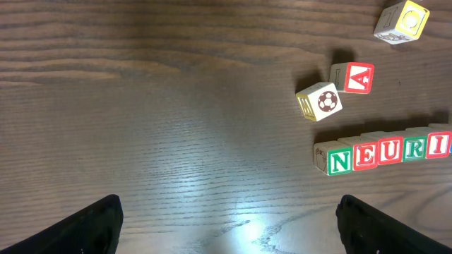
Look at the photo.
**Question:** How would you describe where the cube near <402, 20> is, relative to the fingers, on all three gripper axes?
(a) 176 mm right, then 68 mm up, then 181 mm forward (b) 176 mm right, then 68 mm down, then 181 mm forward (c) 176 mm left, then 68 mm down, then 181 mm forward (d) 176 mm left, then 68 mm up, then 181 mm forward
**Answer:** (a) 176 mm right, then 68 mm up, then 181 mm forward

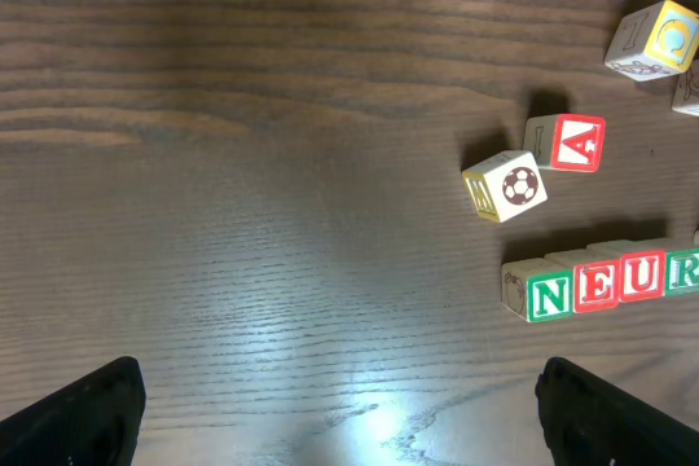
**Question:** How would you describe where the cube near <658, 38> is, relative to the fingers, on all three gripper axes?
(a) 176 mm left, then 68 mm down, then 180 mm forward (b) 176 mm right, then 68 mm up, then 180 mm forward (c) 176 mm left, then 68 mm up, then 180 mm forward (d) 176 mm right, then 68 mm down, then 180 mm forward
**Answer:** (b) 176 mm right, then 68 mm up, then 180 mm forward

